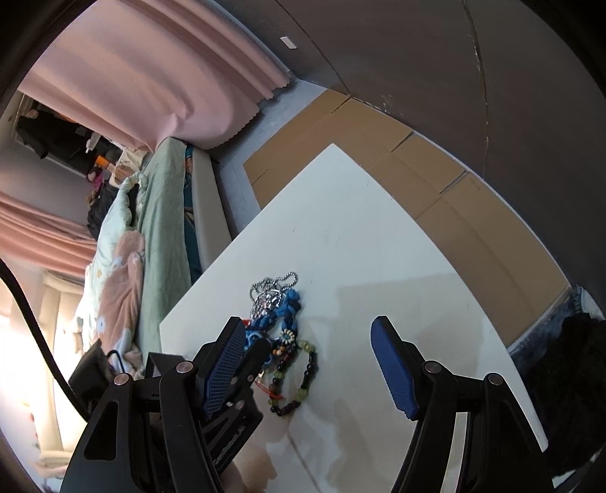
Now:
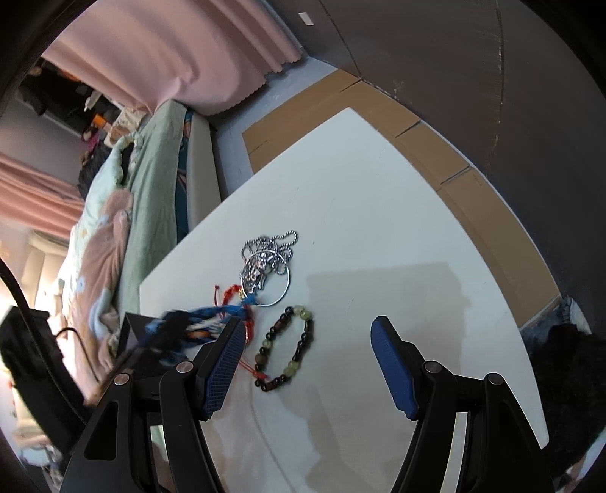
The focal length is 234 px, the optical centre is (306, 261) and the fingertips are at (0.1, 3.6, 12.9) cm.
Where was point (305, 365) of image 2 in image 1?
[313, 391]
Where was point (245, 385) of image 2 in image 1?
[263, 409]
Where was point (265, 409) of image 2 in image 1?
[281, 434]
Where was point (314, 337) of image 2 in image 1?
[318, 367]
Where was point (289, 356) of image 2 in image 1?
[297, 384]
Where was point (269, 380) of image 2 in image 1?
[283, 404]
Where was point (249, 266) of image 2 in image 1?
[257, 306]
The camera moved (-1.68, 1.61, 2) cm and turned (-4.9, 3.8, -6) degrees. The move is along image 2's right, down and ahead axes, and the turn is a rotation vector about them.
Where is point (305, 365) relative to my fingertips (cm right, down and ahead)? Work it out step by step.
In image 1: (313, 391)
Lens distortion: significant, but it mostly cancels in the depth
Corrected for the turn = (313, 391) rotated by (4.9, -3.8, 6) degrees = (285, 365)
Disparity in x = 285 - 305 = -20 px
Pixels from centre = 285 - 306 = -21 px
Depth = (focal length * move right - pixels from centre * move ahead) / disparity = (234 * (-1.68) - (-21) * 2) / (-20) = (-393.12 - (-42)) / (-20) = -351.12 / (-20) = 17.6 cm
Right of the camera: about -0.1 cm
Down from the camera: about 8.4 cm
Offset = (right, down, depth) - fingertips = (-0.1, 8.4, 17.6) - (0.1, 3.6, 12.9) = (-0.2, 4.8, 4.7) cm
Between the fingers? no
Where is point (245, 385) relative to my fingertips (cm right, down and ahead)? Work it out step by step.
In image 1: (263, 409)
Lens distortion: too large to triangulate
Estimated depth: about 19.2 cm
Right of the camera: about -5.7 cm
Down from the camera: about 11.5 cm
Offset = (right, down, depth) - fingertips = (-5.7, 11.5, 19.2) - (0.1, 3.6, 12.9) = (-5.8, 7.9, 6.3) cm
Between the fingers? no
